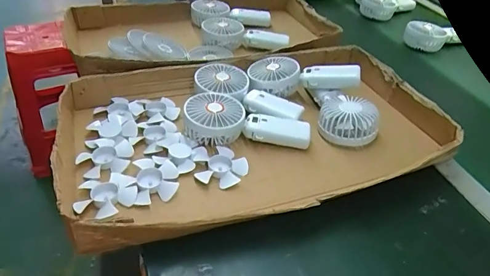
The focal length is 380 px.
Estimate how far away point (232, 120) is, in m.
0.532
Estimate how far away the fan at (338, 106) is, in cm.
58.6
